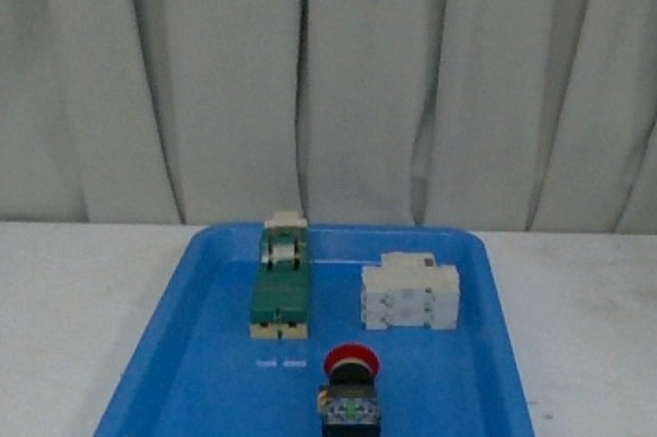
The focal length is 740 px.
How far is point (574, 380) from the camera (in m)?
0.55
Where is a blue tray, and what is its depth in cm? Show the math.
Position in the image: (202, 380)
Endpoints: (136, 354), (516, 365)
Apparent size = sqrt((516 - 136)**2 + (365 - 354)**2) = 380 px
Real size ~ 26.1 cm
Distance = focal length * real size / apparent size = 740 * 26.1 / 380 = 50.8 cm
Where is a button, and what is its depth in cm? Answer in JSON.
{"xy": [352, 404], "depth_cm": 46.5}
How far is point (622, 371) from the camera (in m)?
0.55
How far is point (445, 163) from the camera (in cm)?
70.4
